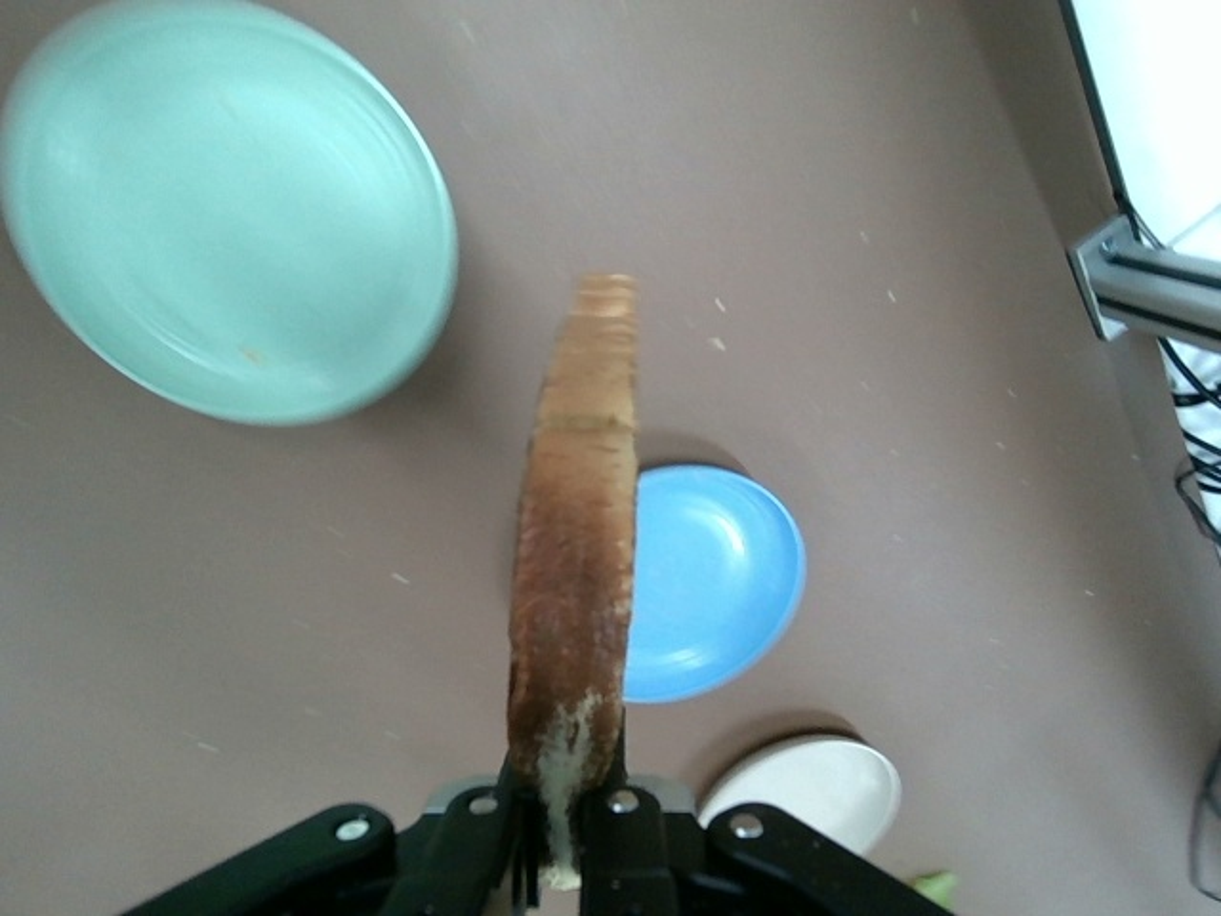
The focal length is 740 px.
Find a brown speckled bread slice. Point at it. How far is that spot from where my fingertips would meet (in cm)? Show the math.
Where the fingertips would meet: at (570, 746), depth: about 16.4 cm
Brown speckled bread slice: at (573, 628), depth: about 11.0 cm
Forward = object depth - fingertip depth = 11.0 - 16.4 = -5.4 cm
Right of the fingertips: about 0.4 cm
Down from the fingertips: about -3.8 cm
Straight-line distance = sqrt(forward^2 + right^2 + down^2) = sqrt((-5.4)^2 + 0.4^2 + (-3.8)^2) = 6.6 cm
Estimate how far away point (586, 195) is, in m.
0.417
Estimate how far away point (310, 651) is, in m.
0.510
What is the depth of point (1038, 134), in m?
0.460
